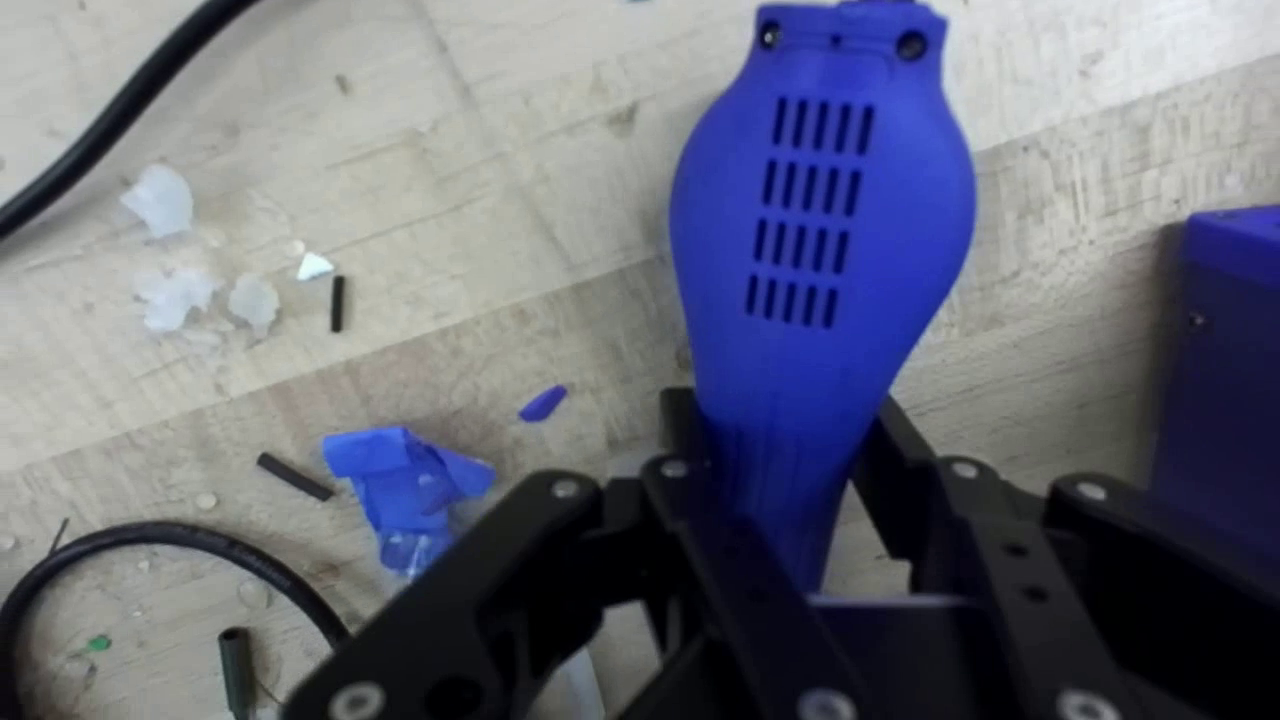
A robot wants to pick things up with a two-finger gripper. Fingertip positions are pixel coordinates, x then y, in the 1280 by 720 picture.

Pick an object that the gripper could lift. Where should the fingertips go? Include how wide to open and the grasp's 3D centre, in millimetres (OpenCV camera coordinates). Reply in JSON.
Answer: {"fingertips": [[368, 328], [447, 617]], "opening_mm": 89, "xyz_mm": [-62, 32, 194]}

